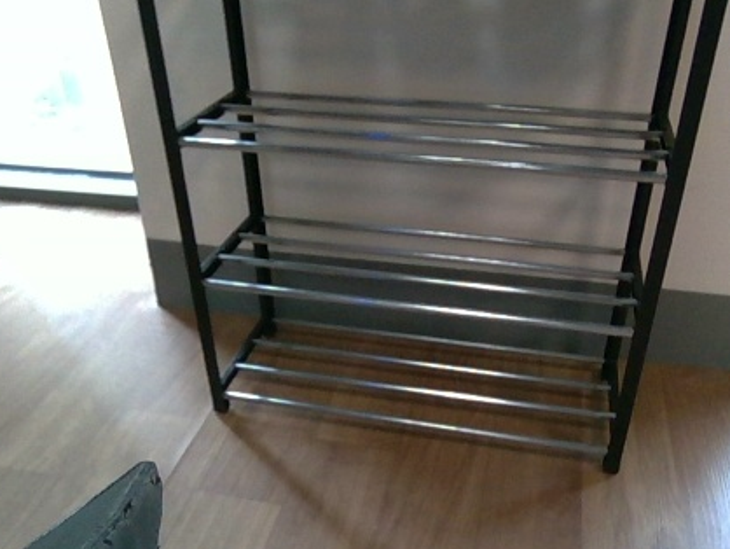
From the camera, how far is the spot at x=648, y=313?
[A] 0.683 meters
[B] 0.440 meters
A
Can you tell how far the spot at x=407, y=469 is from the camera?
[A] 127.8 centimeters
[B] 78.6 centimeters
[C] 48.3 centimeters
B
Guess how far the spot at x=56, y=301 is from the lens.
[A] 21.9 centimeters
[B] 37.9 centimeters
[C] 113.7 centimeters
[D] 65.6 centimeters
C
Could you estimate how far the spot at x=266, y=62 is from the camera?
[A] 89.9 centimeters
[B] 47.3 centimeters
A
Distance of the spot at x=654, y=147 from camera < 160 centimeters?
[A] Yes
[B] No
A
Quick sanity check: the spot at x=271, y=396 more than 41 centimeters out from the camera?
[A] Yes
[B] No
A
